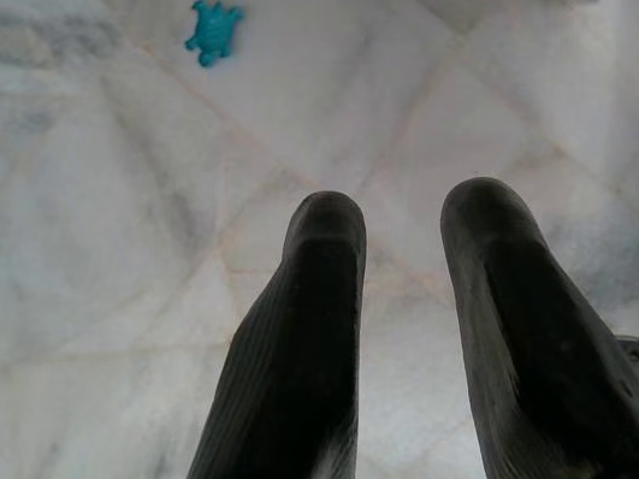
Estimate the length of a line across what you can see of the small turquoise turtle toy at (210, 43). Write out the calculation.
Physical span ≈ 9.5 cm
Endpoints: (206, 68), (219, 2)
Span in the image = sqrt((219 - 206)^2 + (68 - 2)^2) = 67 px
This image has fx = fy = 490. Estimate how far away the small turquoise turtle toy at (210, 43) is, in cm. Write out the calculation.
Depth = focal length * physical span / span in the image = 490 * 9.5 / 67 = 69.5 cm
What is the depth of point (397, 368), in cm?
64.6
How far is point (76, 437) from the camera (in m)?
0.697
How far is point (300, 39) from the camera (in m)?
0.681
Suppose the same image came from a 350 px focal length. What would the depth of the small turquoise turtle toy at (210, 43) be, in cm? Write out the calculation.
Depth = focal length * physical span / span in the image = 350 * 9.5 / 67 = 49.6 cm
